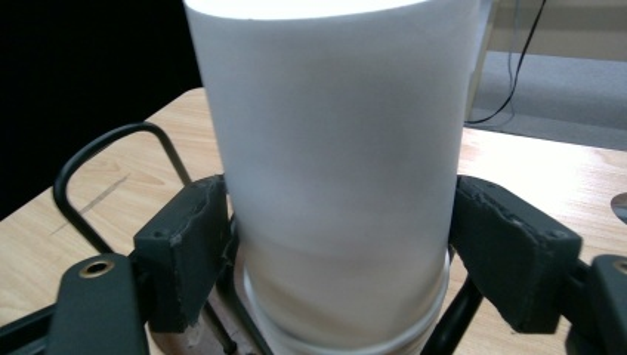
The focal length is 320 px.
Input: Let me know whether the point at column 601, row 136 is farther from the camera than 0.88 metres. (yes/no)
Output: yes
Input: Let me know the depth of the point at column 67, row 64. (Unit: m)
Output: 0.880 metres
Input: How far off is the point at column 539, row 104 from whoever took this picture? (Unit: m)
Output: 1.511 metres
